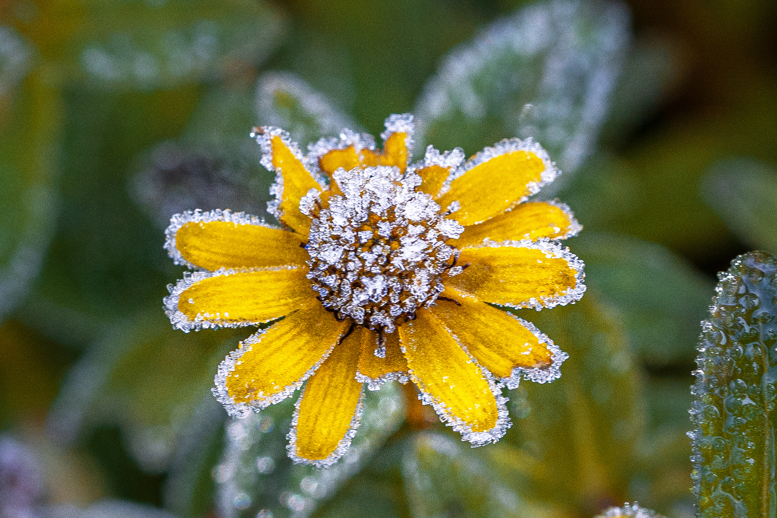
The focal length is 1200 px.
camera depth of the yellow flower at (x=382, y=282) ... 10.1 centimeters
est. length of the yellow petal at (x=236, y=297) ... 1.2 centimeters
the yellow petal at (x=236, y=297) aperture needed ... 0.5 centimeters
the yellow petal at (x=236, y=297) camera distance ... 10.2 centimeters
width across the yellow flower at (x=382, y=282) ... 3.5 centimeters
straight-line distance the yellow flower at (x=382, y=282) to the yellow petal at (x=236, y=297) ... 1.2 centimeters
